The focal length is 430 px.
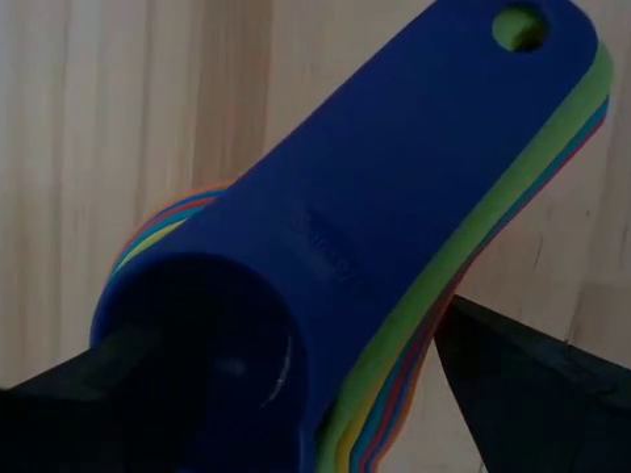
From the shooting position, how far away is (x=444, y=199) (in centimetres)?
7.6

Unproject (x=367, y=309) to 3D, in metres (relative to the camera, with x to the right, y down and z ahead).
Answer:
(0.009, 0.013, 0.076)

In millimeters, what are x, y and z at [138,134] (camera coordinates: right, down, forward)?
(-69, -40, 163)

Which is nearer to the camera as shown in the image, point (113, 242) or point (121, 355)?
point (121, 355)

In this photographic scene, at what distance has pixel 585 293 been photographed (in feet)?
0.450

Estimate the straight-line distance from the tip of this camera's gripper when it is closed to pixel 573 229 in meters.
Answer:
0.084

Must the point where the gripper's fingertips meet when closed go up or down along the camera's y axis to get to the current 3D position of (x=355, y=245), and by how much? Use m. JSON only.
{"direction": "up", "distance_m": 0.019}

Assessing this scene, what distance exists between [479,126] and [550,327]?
0.304 ft

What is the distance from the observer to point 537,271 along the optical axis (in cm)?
13.9

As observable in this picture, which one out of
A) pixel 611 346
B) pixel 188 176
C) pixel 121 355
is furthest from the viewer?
pixel 188 176

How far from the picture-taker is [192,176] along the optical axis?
0.160 m

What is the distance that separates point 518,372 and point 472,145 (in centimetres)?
4.1

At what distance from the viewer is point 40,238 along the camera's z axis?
0.580 ft

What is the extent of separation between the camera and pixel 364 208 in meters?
0.076

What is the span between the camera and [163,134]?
161 mm

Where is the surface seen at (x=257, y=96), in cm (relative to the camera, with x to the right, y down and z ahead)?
(-2.1, -5.0, 15.2)

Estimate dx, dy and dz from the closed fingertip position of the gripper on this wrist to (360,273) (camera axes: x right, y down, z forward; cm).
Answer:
(0.4, -1.3, -3.4)

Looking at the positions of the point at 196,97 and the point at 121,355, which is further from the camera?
the point at 196,97

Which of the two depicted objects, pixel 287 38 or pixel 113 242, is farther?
pixel 113 242

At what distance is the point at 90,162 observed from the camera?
0.553 ft

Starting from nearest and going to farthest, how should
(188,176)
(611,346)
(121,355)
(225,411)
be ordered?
(121,355)
(225,411)
(611,346)
(188,176)

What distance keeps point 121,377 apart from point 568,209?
0.134 m

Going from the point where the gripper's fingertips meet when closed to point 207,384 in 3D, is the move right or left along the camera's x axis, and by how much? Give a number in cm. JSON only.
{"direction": "left", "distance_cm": 2.9}

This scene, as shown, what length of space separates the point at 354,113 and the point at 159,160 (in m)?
0.107

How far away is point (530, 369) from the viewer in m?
0.073

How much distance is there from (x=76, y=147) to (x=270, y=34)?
3.59 inches
